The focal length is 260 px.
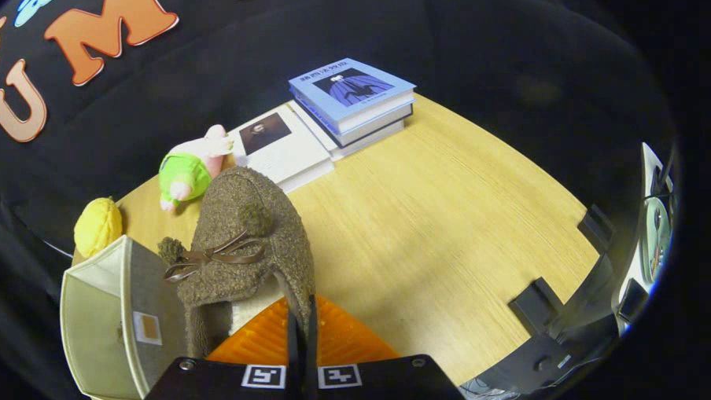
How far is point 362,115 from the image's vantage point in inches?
15.47

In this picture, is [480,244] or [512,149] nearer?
[480,244]

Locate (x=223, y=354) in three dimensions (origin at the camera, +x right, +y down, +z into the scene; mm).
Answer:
(-46, 71, 73)

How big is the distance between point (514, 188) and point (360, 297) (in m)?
0.292

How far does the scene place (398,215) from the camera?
14.33 inches

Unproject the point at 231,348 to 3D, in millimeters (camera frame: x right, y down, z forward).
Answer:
(-46, 70, 79)

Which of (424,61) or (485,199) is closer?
(485,199)

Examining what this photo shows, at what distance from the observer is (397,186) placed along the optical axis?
1.299 ft

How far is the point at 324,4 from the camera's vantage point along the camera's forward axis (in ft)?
1.730

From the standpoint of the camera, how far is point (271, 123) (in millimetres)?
527

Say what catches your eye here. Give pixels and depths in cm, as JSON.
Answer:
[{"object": "shoe", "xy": [245, 244], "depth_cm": 14.0}, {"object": "wooden table", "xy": [446, 212], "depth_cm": 35.2}]

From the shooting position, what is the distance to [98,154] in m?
0.475

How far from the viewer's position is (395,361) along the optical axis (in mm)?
72

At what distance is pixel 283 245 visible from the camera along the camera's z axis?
14.6 cm

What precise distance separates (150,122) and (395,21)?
85.7 centimetres

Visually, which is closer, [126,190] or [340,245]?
[340,245]

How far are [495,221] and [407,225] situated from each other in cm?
13.0

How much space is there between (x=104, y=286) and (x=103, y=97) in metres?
0.588
